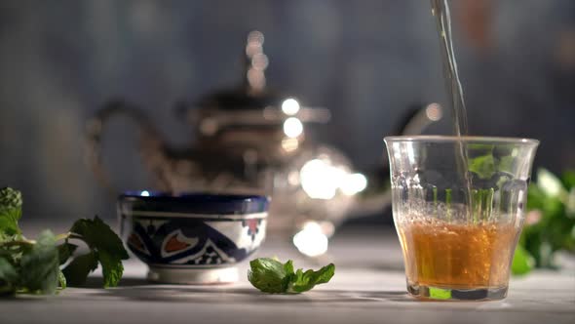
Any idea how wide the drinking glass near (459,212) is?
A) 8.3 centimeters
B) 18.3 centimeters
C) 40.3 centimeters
A)
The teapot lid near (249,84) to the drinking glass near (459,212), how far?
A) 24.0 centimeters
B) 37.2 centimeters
B)
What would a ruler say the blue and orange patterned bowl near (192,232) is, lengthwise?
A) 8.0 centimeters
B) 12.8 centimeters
A)
